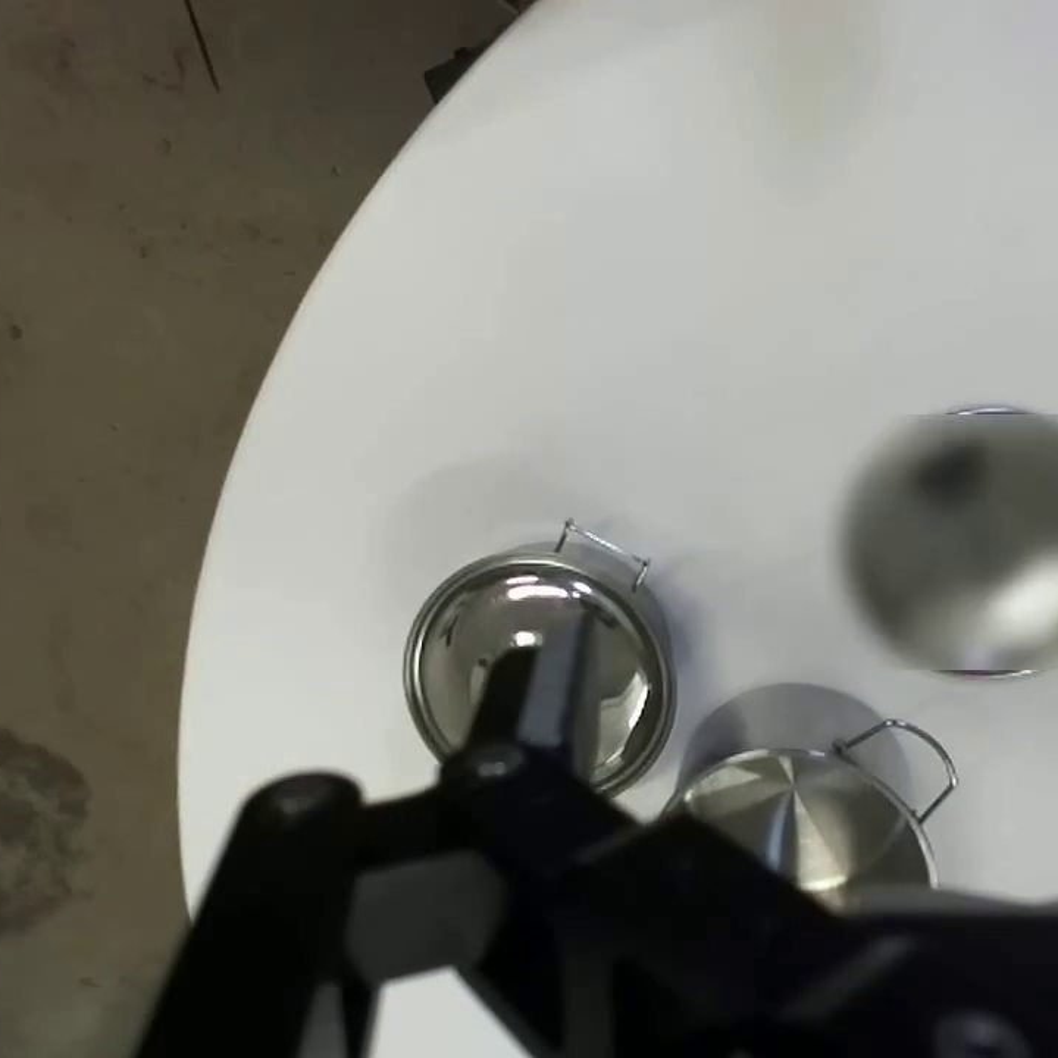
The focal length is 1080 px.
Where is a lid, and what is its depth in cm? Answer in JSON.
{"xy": [992, 545], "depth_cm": 38.9}
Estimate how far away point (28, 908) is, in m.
1.507
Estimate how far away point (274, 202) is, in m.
1.177
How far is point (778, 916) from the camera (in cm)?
8.6
